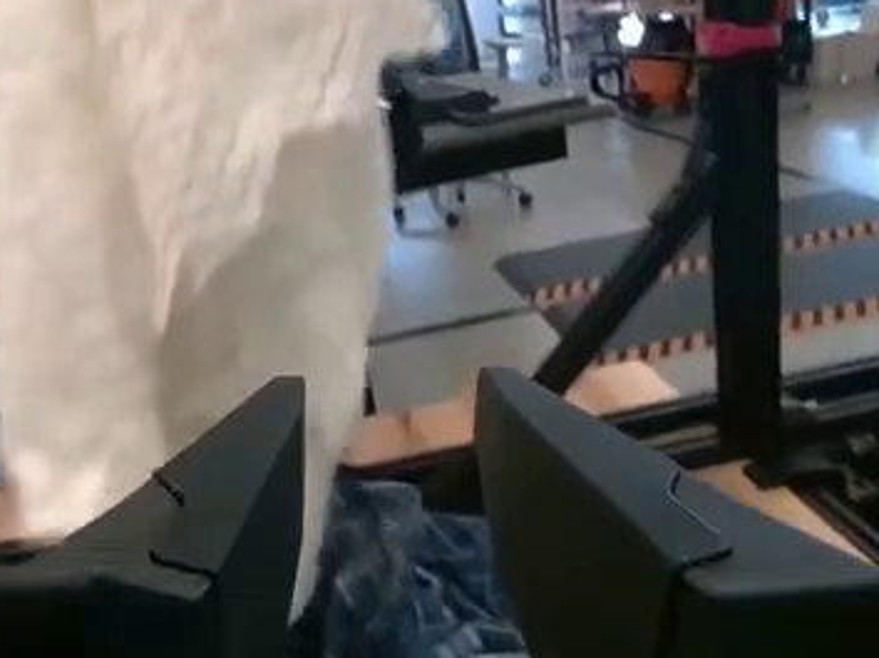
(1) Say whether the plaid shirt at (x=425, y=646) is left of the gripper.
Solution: No.
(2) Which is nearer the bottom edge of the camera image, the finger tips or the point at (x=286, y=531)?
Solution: The point at (x=286, y=531) is closer to the bottom edge than the finger tips.
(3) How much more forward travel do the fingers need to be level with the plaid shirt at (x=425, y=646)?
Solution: Roughly 17.1 centimetres ahead of the tips.
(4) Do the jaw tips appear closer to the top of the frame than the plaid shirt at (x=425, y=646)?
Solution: Yes.
